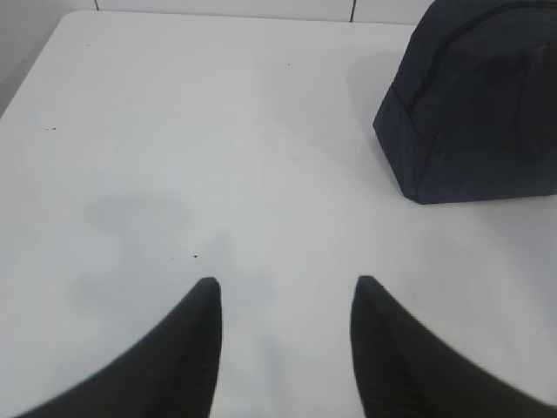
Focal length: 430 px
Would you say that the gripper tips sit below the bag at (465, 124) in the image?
Yes.
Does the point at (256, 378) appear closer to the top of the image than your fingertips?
No.
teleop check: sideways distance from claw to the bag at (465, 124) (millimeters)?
My estimate is 170 millimeters to the right.
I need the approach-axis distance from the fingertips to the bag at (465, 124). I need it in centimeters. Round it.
Estimated 30 centimeters.
